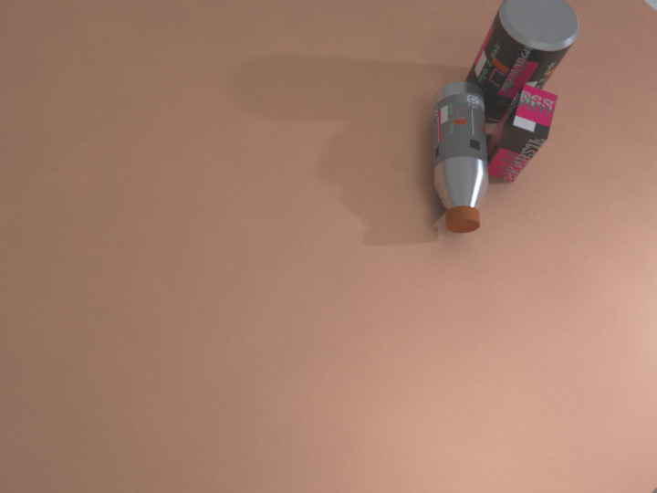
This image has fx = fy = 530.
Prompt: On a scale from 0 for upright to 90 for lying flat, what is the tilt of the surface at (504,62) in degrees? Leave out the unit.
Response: 0

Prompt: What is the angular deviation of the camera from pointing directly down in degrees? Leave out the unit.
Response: 24

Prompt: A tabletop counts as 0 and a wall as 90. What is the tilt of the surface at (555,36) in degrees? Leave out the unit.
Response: 0

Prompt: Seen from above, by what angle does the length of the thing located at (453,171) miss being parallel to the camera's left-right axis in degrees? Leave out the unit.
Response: 86

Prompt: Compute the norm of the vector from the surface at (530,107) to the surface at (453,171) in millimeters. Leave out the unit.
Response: 88

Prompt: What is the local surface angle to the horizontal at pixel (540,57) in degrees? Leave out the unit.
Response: 90

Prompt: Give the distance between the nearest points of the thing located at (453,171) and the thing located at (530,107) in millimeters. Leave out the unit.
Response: 5

